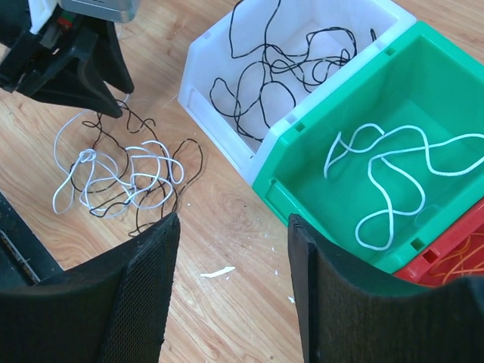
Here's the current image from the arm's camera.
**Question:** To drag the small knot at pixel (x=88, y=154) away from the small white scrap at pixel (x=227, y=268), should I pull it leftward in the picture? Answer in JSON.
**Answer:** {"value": "yes"}

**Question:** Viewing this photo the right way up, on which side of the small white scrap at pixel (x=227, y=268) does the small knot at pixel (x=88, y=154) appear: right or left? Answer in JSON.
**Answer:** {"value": "left"}

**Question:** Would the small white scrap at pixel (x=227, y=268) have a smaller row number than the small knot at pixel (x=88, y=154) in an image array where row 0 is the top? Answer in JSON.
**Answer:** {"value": "no"}

